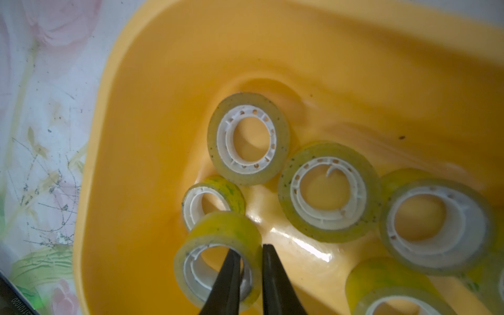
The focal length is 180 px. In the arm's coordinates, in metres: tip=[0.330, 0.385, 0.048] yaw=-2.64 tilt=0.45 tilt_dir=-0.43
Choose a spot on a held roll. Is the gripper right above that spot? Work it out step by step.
Held roll: at (218, 232)
Spot straight below the gripper: (250, 256)
Error right in the picture ≈ -0.011 m
Error up in the picture ≈ 0.019 m
Picture right, in the arm's axes = (cos(yaw), sin(yaw)) = (cos(-2.64), sin(-2.64)) = (-0.877, -0.481)
Picture up, in the arm's axes = (-sin(yaw), cos(yaw)) = (0.481, -0.877)
Move = error right × picture right + error up × picture up = -0.011 × (-0.877, -0.481) + 0.019 × (0.481, -0.877) = (0.019, -0.011) m
Target = tip + move = (0.330, 0.385) + (0.019, -0.011) = (0.349, 0.374) m
Length of the move = √(0.019² + (-0.011)²) = 0.022 m
Lined up (within 0.02 m)? 0.022 ≥ 0.02, so no
